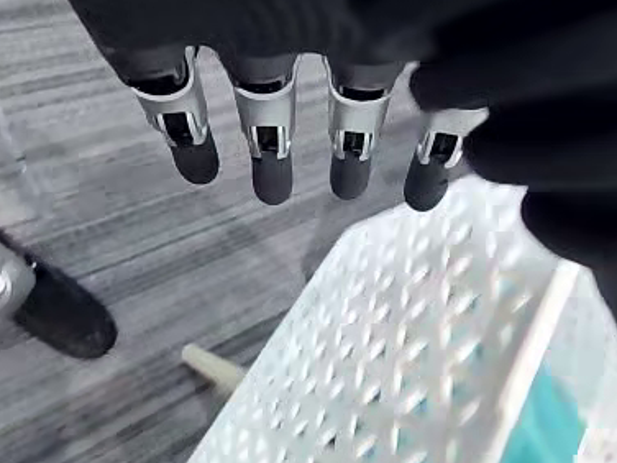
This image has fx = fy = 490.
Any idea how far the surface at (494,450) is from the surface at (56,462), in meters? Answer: Roughly 0.578 meters.
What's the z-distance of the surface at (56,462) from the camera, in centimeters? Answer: 55.7 centimeters.
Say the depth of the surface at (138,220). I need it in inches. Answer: About 24.3 inches.
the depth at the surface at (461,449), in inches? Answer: I'd estimate 4.9 inches.
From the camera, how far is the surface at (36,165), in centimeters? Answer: Roughly 56.8 centimeters from the viewpoint.
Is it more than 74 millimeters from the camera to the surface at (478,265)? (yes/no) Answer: Yes
